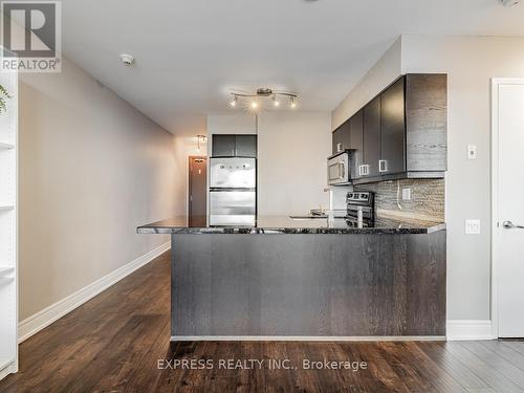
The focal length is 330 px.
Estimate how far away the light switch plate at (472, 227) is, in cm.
269.1
